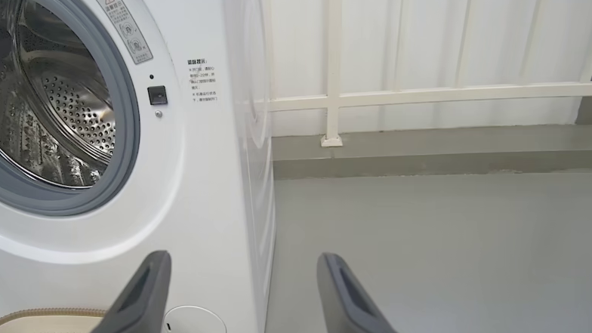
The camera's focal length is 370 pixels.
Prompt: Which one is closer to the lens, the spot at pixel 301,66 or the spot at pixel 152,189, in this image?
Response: The spot at pixel 152,189.

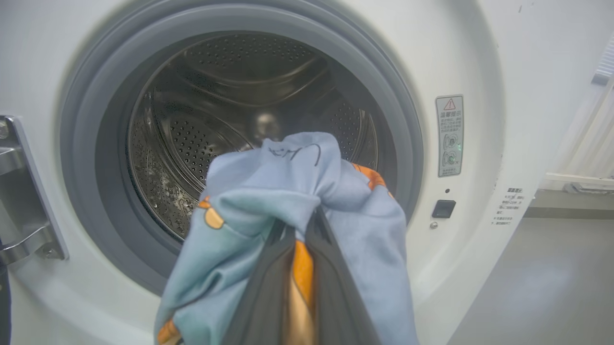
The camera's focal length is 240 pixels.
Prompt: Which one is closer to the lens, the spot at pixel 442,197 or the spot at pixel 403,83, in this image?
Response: The spot at pixel 403,83.

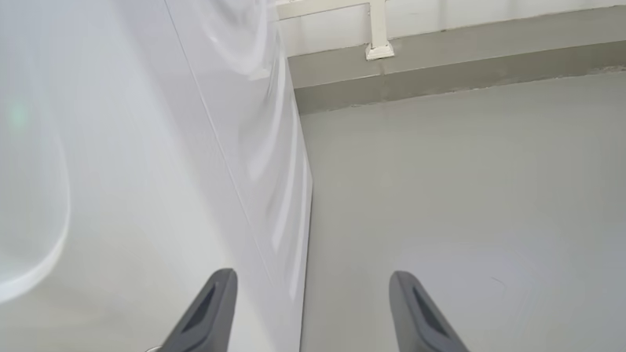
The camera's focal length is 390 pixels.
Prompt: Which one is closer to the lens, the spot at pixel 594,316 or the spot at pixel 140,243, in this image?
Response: The spot at pixel 140,243.

